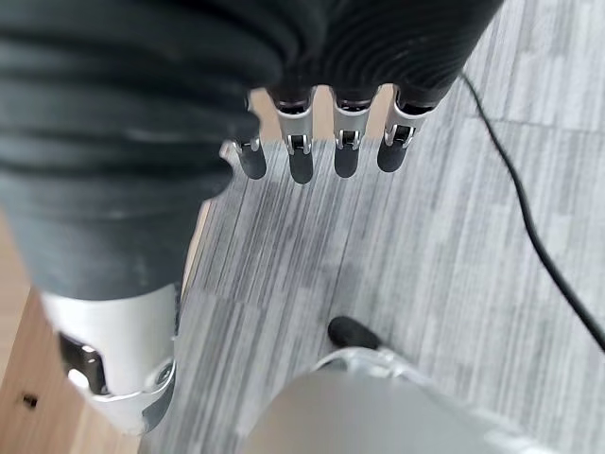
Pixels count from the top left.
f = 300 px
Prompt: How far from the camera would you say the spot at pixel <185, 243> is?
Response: Seen from the camera, the spot at pixel <185, 243> lies at a depth of 7.6 cm.

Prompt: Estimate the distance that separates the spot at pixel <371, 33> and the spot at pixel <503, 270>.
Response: Between the spot at pixel <371, 33> and the spot at pixel <503, 270>, the distance is 64.5 cm.

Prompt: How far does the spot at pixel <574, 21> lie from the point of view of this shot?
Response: The picture puts the spot at pixel <574, 21> at a depth of 61.3 cm.

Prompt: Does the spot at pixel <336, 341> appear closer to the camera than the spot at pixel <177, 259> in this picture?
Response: No

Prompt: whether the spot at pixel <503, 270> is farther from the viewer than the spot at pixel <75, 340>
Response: Yes

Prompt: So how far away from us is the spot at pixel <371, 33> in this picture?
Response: The estimated depth of the spot at pixel <371, 33> from the camera is 6.1 cm.

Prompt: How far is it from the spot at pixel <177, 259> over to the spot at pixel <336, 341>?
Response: A string stretched from the spot at pixel <177, 259> to the spot at pixel <336, 341> would measure 57.5 cm.

